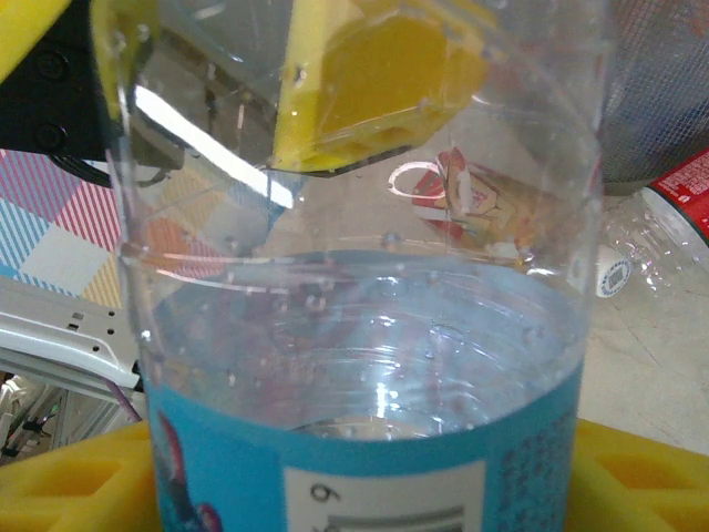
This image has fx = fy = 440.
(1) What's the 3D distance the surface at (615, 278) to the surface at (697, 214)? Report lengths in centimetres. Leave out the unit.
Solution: 5.6
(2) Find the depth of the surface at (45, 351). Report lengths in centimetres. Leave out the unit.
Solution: 36.9
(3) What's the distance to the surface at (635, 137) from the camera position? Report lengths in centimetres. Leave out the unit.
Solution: 29.0
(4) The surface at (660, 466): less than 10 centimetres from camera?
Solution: Yep.
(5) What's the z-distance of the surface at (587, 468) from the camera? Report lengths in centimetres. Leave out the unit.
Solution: 6.5
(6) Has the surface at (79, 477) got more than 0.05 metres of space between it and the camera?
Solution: Yep.
